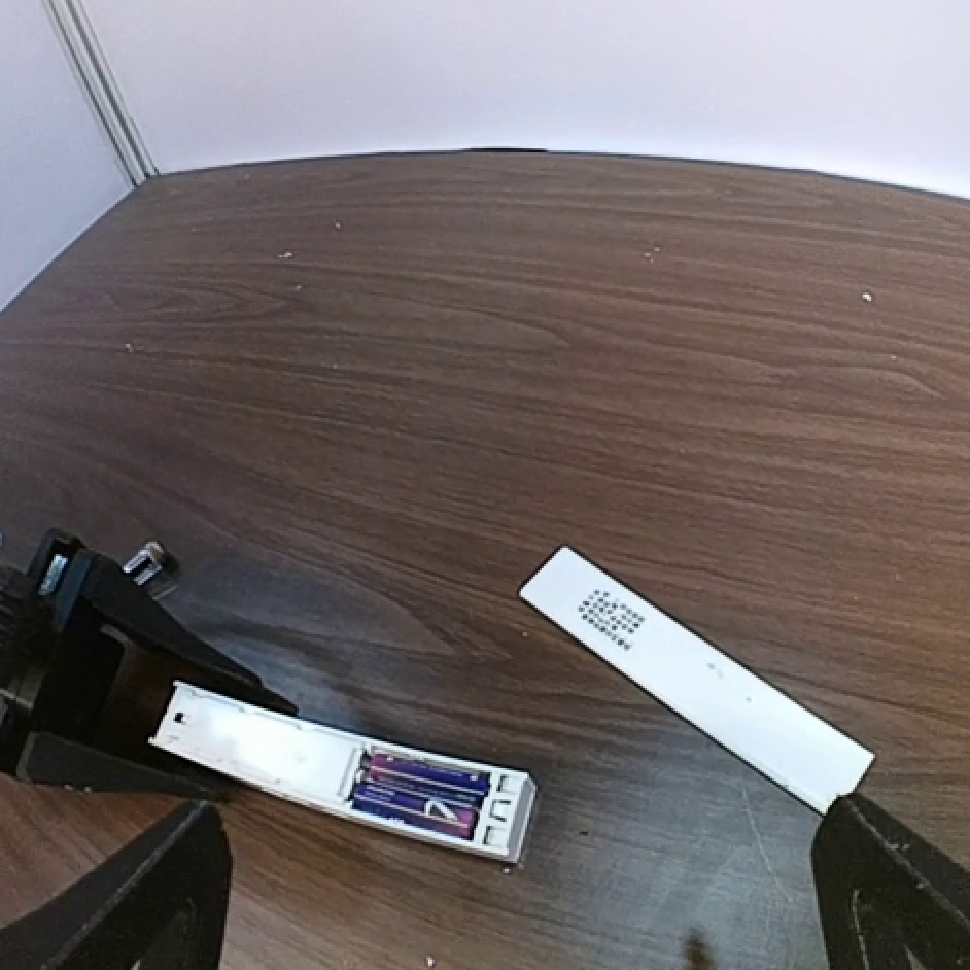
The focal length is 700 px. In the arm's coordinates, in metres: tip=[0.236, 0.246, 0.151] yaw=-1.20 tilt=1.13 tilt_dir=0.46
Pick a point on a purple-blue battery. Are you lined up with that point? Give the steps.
Purple-blue battery: at (427, 812)
Going straight down, the gripper lands at: (605, 919)
Gap right in the image ≈ -0.055 m
Gap up in the image ≈ 0.036 m
Image right, in the arm's axes = (cos(yaw), sin(yaw)) = (cos(-1.20), sin(-1.20)) = (0.362, -0.932)
Image up, in the arm's axes = (-sin(yaw), cos(yaw)) = (0.932, 0.362)
Move = gap right × image right + gap up × image up = -0.055 × (0.362, -0.932) + 0.036 × (0.932, 0.362) = (0.014, 0.064) m
New position = tip + move = (0.236, 0.246) + (0.014, 0.064) = (0.250, 0.310) m
Distance to move = √(0.014² + 0.064²) = 0.066 m
Lined up (within 0.02 m)? 0.066 ≥ 0.02, so no
